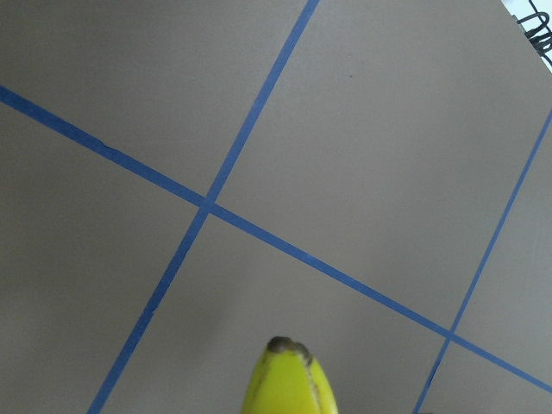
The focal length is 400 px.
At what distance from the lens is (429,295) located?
1.692 feet

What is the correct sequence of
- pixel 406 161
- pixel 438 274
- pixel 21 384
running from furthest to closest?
pixel 438 274, pixel 406 161, pixel 21 384

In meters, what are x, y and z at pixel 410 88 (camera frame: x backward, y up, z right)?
(-0.451, 0.136, 0.151)

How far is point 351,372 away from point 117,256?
30.3cm

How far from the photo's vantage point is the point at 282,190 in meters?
0.39

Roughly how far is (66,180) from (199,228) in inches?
4.47

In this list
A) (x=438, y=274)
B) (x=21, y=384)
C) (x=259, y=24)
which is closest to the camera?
(x=21, y=384)

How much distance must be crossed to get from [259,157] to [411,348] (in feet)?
1.08

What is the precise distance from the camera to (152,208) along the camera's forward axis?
1.111 feet

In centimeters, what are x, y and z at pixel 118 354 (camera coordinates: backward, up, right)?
(-34.3, -12.5, -13.5)

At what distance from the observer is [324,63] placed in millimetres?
396

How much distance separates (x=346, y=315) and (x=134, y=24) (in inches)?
14.04

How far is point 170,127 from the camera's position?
0.34m

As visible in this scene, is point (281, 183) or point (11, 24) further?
point (281, 183)

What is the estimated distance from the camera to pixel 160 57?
1.066ft

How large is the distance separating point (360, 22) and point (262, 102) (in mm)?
139

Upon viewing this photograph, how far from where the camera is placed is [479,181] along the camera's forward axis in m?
0.53

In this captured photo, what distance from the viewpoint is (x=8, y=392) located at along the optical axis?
30.8 cm

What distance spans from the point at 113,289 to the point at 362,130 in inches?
11.40

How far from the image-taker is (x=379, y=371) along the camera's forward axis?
49.3 cm

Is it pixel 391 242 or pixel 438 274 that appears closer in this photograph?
pixel 391 242

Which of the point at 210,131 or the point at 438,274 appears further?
the point at 438,274

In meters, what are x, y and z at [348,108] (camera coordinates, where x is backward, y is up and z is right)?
(-0.416, 0.105, 0.076)
